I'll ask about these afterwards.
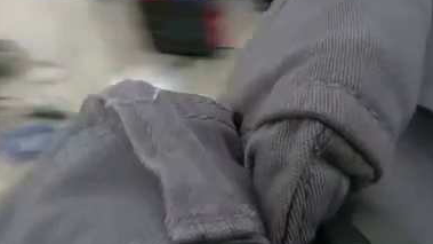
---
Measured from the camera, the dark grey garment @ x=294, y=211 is 6.9 centimetres away.
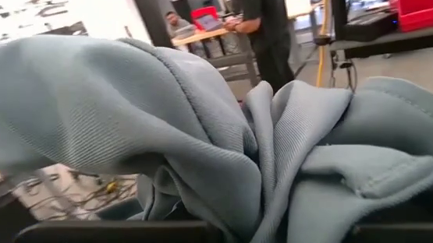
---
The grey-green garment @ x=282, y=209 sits 6.6 centimetres from the camera.
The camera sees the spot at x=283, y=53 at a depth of 213.0 centimetres.
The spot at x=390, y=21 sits 80.7 centimetres from the camera.
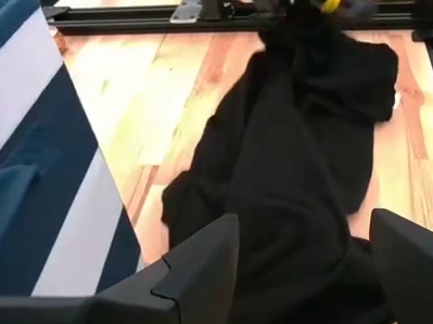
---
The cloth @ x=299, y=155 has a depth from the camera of 36.8 centimetres.
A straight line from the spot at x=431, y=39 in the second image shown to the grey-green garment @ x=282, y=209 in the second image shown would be 94.4 centimetres long.
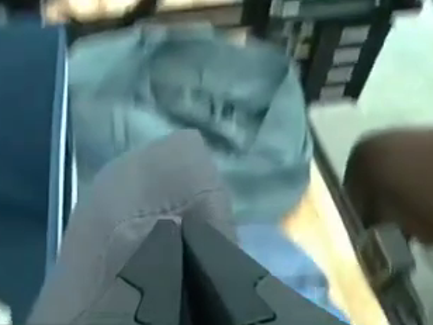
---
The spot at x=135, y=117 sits 53.8 centimetres from the camera.
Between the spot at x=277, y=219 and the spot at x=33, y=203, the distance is 26.6 centimetres.
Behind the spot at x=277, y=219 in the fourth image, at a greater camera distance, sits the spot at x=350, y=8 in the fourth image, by 26.1 centimetres.
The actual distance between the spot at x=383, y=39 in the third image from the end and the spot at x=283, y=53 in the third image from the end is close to 135.9 centimetres.
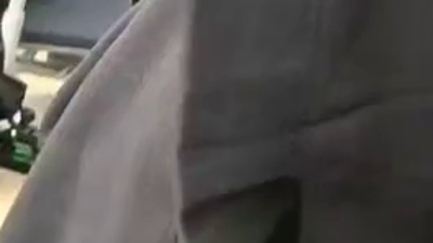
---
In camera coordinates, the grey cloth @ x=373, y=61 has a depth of 9.5 centimetres.
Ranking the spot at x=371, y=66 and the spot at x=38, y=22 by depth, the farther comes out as the spot at x=38, y=22.
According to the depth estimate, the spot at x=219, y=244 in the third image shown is 8.3 centimetres from the camera.
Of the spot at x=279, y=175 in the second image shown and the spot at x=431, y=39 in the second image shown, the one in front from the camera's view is the spot at x=279, y=175 in the second image shown.
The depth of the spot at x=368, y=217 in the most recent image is 10.1 centimetres.
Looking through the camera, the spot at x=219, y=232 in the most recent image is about 8.1 centimetres away.
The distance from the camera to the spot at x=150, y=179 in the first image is 8.3 centimetres.
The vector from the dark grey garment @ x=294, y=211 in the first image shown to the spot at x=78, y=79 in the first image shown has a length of 243.6 centimetres.
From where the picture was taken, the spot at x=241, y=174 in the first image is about 8.2 centimetres away.
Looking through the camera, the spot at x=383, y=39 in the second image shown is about 80.6 centimetres away.
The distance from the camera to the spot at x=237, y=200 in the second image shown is 7.0 centimetres.
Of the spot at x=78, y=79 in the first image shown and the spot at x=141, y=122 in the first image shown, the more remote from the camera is the spot at x=78, y=79 in the first image shown.
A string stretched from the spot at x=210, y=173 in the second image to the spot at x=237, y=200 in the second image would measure 1.1 centimetres.
